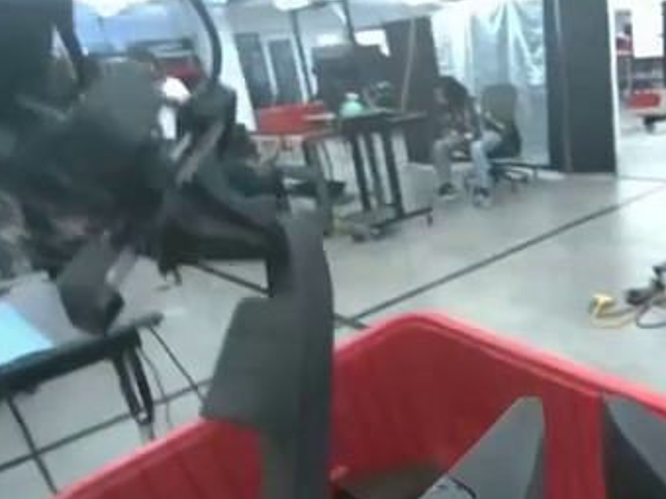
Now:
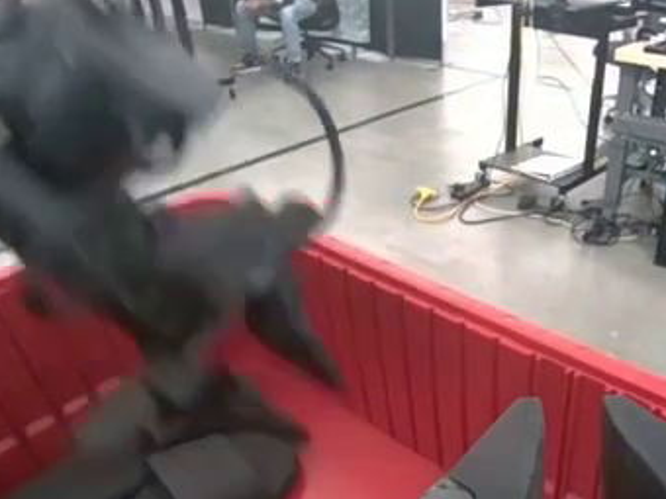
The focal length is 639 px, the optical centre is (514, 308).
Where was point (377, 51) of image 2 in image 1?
[555, 171]
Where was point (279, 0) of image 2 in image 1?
[469, 137]
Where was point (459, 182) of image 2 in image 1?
[634, 288]
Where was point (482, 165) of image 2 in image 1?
[657, 269]
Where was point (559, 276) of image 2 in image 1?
out of view
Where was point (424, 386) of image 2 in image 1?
[590, 485]
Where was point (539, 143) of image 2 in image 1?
out of view
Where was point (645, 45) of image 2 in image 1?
out of view
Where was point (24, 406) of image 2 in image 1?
hidden
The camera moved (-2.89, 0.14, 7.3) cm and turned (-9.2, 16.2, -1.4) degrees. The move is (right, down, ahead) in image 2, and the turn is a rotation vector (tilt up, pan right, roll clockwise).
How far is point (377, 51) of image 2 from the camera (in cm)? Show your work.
In image 1: (555, 171)
Lens distortion: small
With the camera's turn undone = (555, 171) rotated by (9.2, -16.2, 1.4) degrees = (374, 53)
Shift in x = 374 − 377 = -3 px, too small to triangulate
Depth ≈ 596.1 cm
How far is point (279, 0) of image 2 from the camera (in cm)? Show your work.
In image 1: (469, 137)
Lens distortion: small
With the camera's turn undone = (469, 137) rotated by (9.2, -16.2, 1.4) degrees = (275, 1)
Shift in x = 275 − 279 = -4 px, too small to triangulate
Depth ≈ 518.8 cm
